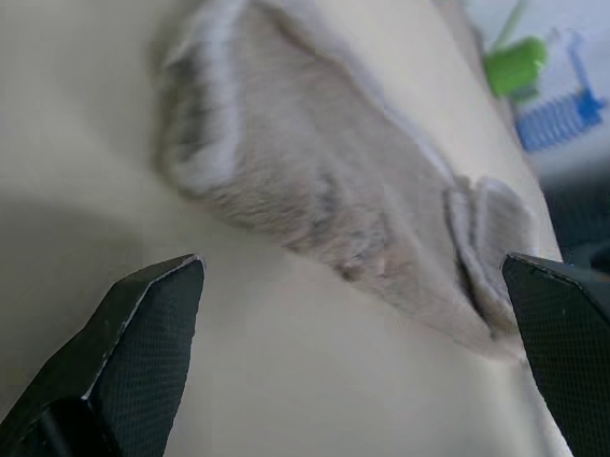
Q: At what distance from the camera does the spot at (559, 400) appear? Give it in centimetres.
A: About 8 centimetres.
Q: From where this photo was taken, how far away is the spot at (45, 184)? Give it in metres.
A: About 0.08 metres.
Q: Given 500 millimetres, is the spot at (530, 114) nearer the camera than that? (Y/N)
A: N.
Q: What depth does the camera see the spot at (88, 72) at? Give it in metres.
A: About 0.10 metres.
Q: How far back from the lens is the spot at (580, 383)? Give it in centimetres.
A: About 7 centimetres.
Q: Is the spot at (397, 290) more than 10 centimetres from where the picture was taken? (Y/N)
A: Y.
